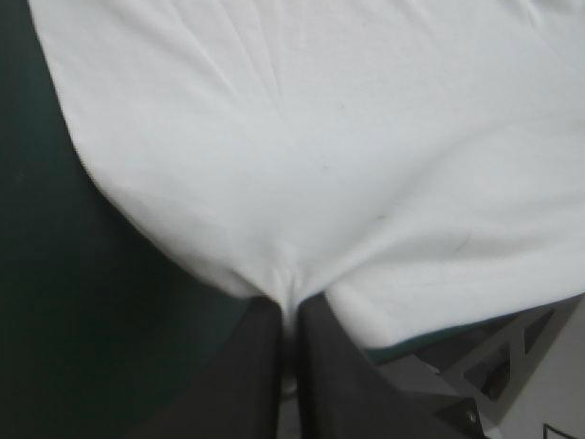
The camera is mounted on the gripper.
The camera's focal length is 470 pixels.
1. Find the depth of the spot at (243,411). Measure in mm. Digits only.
68
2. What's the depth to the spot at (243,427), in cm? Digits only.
6.4
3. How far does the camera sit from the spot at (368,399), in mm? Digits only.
72
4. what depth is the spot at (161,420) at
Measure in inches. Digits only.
2.6
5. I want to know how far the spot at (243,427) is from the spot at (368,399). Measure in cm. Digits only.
2.0
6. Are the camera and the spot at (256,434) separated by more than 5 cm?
Yes
